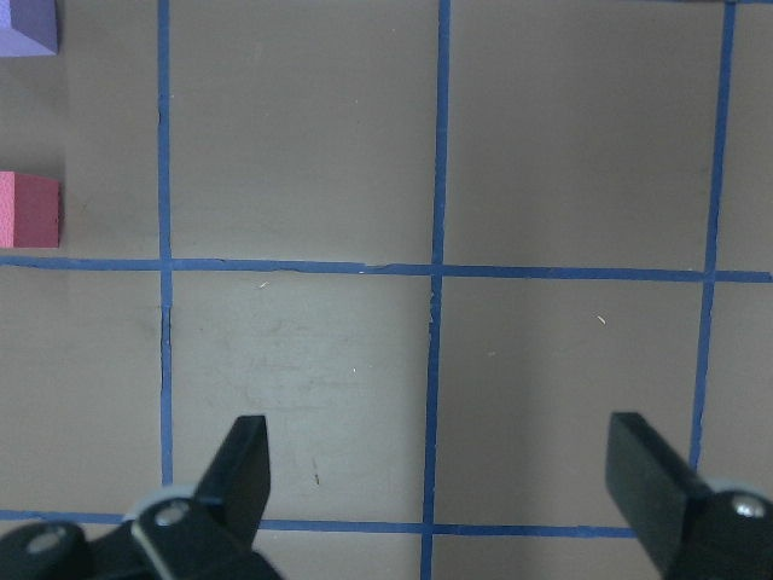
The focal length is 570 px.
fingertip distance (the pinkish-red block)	44.6 centimetres
